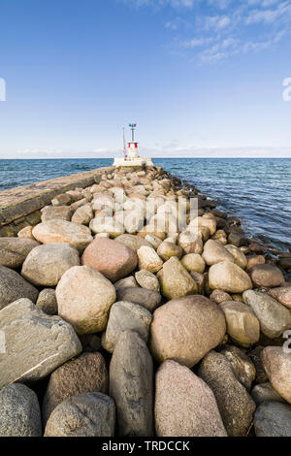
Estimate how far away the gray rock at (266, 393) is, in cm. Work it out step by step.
Endpoints: (252, 398), (282, 398)
Actual size ≈ 28.3 cm
Size in pixels = 282 − 252 = 30 px
Focal length ≈ 190 px
Distance from the camera = focal length × actual size ÷ size in pixels = 190 × 28.3 ÷ 30 = 179.2 cm
